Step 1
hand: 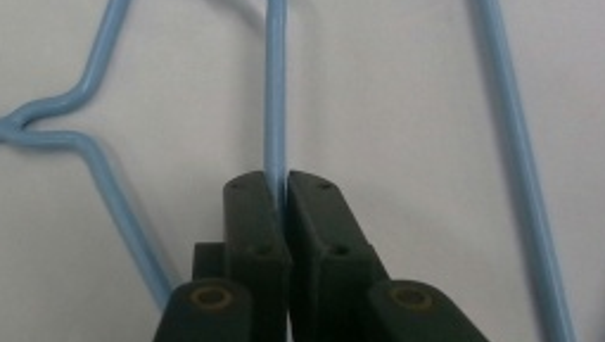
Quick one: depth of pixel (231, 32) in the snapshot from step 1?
127 mm
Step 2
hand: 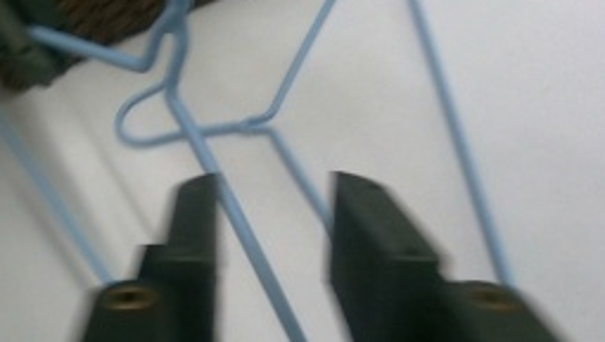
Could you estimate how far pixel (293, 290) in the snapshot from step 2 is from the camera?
240 mm
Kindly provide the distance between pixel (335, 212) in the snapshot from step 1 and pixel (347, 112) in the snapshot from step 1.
46 mm
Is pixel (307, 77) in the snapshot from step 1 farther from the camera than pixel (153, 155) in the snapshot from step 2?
no
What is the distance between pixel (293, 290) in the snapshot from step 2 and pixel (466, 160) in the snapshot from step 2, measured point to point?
110 mm
